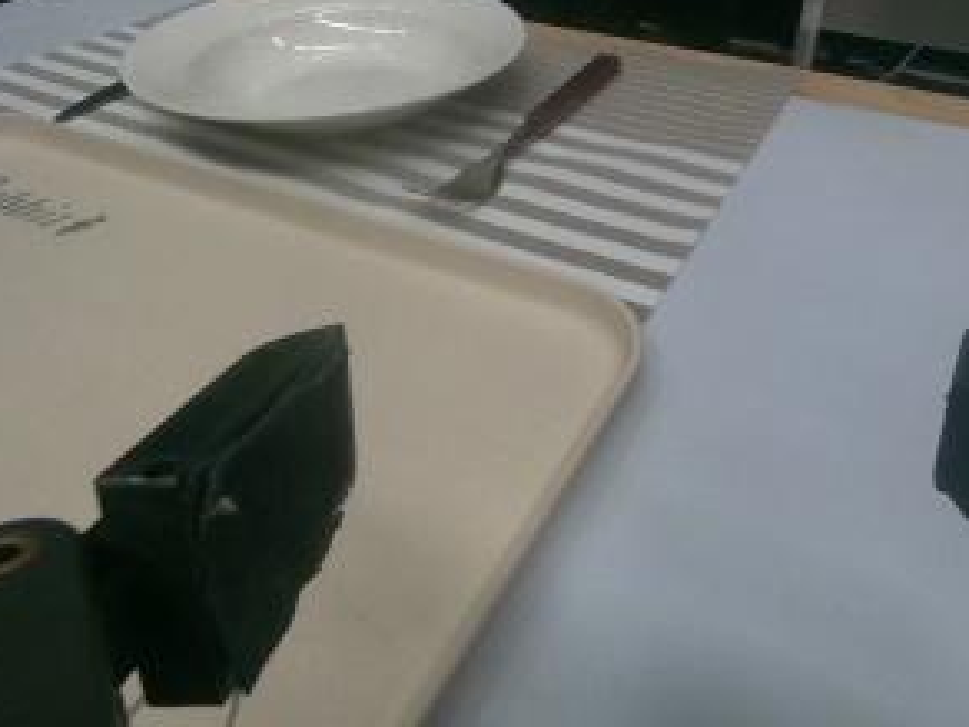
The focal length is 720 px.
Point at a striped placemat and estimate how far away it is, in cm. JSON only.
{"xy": [602, 210], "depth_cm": 32.7}
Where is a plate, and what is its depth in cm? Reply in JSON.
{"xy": [316, 54], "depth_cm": 44.6}
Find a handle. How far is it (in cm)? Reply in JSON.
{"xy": [595, 74], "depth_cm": 42.3}
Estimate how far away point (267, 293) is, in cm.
27.6
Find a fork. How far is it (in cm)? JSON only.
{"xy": [472, 187], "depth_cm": 33.8}
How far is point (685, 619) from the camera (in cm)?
18.2
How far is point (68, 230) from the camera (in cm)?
30.8
